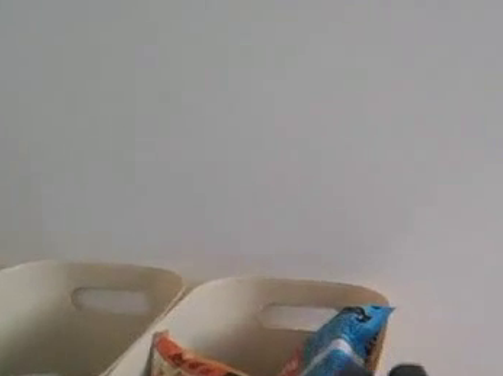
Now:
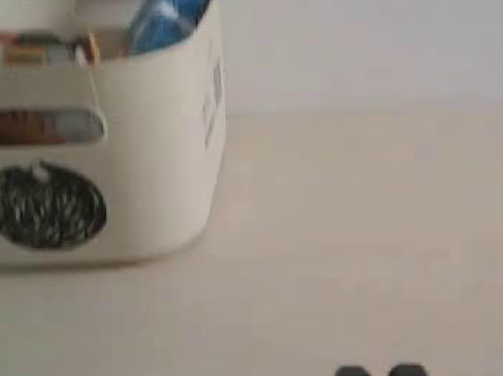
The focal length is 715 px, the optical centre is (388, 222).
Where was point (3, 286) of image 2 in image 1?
out of view
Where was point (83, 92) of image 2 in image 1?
out of view
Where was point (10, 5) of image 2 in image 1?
[210, 310]
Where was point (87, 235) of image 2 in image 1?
out of view
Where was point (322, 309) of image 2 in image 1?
out of view
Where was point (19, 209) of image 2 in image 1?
out of view
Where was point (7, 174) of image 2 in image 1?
out of view
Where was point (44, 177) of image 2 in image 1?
out of view
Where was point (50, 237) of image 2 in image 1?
out of view
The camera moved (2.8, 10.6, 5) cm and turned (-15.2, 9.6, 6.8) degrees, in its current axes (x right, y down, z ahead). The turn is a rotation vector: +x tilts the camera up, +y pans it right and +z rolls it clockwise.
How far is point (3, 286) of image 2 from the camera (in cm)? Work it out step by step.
Same point in image 1: out of view, so can't triangulate
Depth by eye ≈ 44.7 cm
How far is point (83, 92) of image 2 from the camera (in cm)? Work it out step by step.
Same point in image 1: out of view, so can't triangulate
Depth by eye ≈ 38.6 cm
